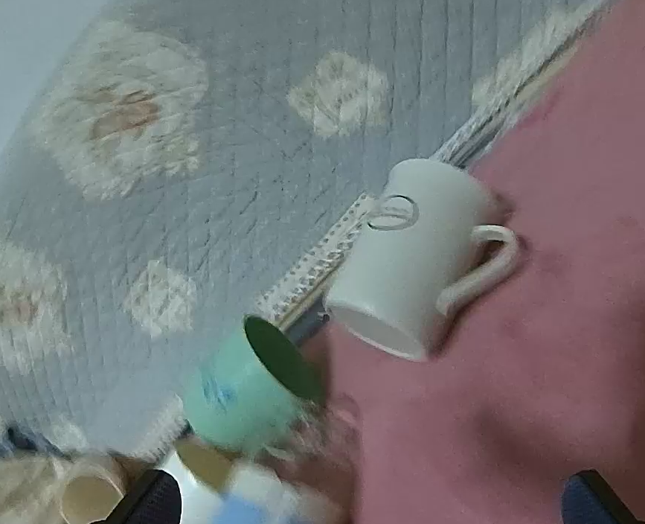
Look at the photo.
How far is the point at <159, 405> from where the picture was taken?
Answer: 50.3 cm
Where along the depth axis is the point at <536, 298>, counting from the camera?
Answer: 25.1 cm
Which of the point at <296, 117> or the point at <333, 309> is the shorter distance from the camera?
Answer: the point at <333, 309>
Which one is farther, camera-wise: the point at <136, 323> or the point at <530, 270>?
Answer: the point at <136, 323>
